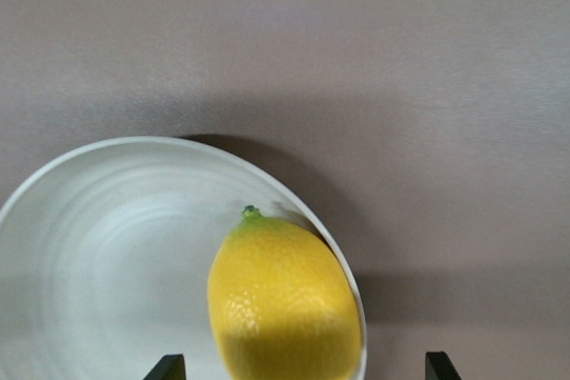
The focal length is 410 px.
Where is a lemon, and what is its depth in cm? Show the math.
Location: (284, 314)
Edge pixels: (213, 333), (349, 281)
Size in the image = sqrt((349 - 213)^2 + (333 - 281)^2) = 146 px
Physical size: about 6.1 cm
Distance from the camera = focal length * physical size / size in the image = 410 * 6.1 / 146 = 17.1 cm
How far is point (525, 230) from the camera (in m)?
0.200
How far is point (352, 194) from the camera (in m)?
0.203
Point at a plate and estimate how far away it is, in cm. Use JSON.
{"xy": [101, 272], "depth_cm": 21.9}
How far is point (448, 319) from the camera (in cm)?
21.4
